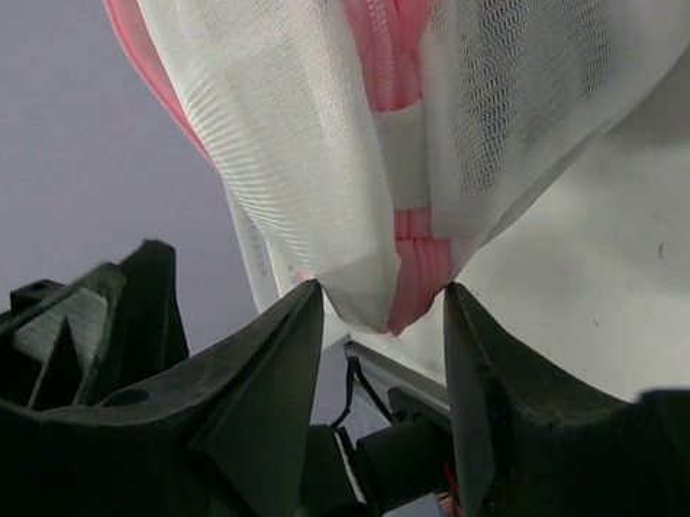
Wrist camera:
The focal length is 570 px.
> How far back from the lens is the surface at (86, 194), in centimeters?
About 71.3 centimeters
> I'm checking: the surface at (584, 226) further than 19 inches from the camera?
No
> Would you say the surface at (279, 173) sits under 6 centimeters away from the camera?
No
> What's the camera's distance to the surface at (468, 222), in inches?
About 5.2 inches
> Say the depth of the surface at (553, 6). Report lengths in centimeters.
About 12.4 centimeters
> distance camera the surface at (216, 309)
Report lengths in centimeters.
About 74.8 centimeters
